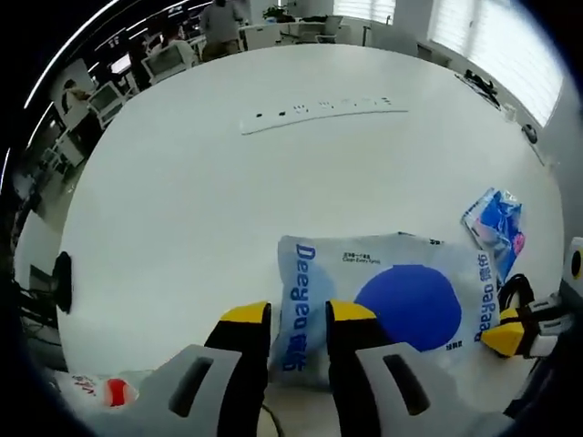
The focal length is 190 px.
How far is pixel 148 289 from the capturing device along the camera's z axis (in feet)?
0.44

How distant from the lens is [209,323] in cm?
12.4

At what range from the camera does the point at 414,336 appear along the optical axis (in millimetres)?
105

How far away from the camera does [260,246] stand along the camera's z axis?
0.512ft

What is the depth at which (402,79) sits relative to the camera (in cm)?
36.0

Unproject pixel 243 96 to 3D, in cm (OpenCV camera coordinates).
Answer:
(-9.7, -21.4, 28.5)

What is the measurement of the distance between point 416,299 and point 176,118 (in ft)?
1.41

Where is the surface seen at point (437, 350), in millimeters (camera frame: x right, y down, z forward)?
(116, 111, 98)

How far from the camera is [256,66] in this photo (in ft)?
1.26

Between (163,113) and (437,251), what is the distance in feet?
1.67

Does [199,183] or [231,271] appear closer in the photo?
[231,271]

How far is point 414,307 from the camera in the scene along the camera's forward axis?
0.12 m

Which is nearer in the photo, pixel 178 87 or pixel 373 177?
pixel 373 177

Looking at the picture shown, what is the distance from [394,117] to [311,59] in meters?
0.34

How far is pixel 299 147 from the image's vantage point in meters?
0.21

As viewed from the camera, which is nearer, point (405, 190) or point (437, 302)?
point (437, 302)

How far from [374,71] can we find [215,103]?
40.4cm
